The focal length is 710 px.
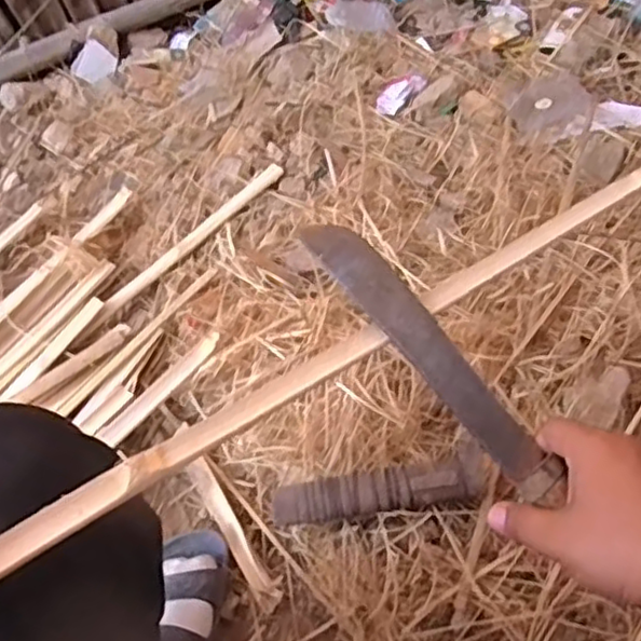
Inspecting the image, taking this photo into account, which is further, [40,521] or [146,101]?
[146,101]

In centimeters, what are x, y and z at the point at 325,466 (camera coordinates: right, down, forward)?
(0.6, 16.5, 80.9)

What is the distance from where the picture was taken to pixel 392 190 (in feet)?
3.359

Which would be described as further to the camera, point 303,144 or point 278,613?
point 303,144

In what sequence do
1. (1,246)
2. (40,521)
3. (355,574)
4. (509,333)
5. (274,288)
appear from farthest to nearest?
(1,246), (274,288), (509,333), (355,574), (40,521)

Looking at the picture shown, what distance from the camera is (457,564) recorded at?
29.99 inches

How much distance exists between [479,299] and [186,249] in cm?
42.4

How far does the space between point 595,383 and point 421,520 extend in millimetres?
257

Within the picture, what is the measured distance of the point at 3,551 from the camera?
1.268ft

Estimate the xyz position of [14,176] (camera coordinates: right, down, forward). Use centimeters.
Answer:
(-48.4, -22.9, 115.0)

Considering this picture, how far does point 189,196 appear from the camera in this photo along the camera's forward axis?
3.580ft

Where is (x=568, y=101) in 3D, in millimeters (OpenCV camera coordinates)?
(377, -333, 1057)

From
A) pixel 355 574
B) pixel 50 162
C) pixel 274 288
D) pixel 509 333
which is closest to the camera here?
pixel 355 574

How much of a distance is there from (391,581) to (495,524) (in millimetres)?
372

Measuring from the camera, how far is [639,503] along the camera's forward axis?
0.353 metres

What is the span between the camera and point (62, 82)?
1.240 meters

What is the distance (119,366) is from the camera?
0.941m

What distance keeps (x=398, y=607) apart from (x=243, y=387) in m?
0.303

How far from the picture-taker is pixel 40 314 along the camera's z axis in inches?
38.91

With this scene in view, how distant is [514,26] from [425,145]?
0.318 metres

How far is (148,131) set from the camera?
119.0cm

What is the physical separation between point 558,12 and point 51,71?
882 millimetres

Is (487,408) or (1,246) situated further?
(1,246)
